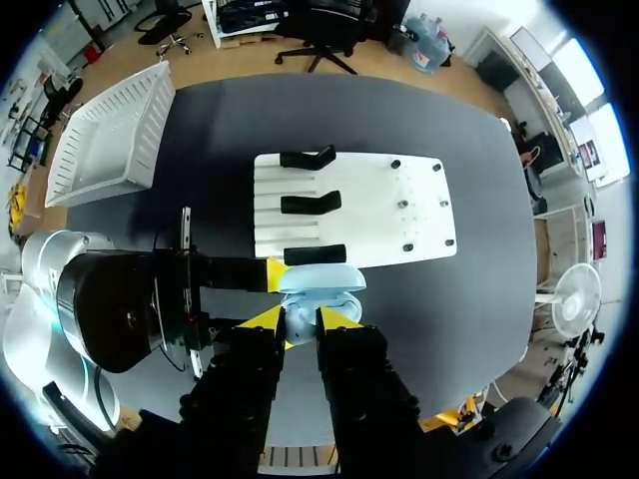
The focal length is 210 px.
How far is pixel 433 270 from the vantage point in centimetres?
27.1

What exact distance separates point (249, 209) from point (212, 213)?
52 millimetres

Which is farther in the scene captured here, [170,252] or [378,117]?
[378,117]

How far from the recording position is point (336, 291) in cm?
11.3

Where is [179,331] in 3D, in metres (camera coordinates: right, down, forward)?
(-0.088, 0.068, 0.114)

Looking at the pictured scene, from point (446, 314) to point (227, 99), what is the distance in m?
0.508

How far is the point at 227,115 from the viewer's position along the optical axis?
28.5cm

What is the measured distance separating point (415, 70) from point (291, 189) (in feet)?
6.378

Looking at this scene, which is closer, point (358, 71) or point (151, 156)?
point (151, 156)

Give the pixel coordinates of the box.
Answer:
(110, 141)

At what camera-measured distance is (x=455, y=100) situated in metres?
0.329

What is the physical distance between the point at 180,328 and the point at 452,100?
60.0 cm

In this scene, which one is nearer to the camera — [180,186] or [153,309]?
[153,309]

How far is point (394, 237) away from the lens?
268 mm

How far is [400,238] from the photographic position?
0.269 m

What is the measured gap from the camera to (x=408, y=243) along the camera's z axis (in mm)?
269

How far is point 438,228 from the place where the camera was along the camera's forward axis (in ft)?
0.903

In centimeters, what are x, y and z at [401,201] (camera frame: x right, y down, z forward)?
(12.8, -4.3, 26.5)
